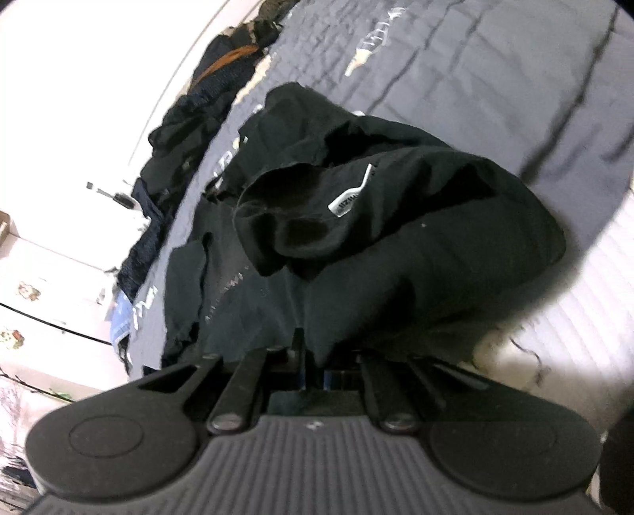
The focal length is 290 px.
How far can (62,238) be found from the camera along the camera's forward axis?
6.167ft

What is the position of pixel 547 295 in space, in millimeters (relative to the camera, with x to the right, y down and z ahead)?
(127, 16, 123)

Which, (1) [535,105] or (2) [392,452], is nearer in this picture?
(2) [392,452]

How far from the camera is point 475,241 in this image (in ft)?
0.312

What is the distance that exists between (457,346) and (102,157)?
2.286 meters

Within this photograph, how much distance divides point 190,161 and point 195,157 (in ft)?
0.072

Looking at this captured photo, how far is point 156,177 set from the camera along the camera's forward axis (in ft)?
2.709

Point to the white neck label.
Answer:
(353, 194)

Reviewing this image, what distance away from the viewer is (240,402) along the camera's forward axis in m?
0.063

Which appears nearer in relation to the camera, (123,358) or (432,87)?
(432,87)

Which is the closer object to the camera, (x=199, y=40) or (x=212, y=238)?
(x=212, y=238)

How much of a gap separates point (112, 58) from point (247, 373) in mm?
2100

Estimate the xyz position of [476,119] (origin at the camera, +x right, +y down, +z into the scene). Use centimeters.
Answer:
(11.2, -10.0, 16.3)

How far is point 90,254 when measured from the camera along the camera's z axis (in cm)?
209.1

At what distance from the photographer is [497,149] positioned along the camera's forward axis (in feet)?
0.486

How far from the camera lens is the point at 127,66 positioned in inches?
48.36

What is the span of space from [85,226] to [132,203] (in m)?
0.541

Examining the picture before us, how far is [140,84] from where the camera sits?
4.380 ft
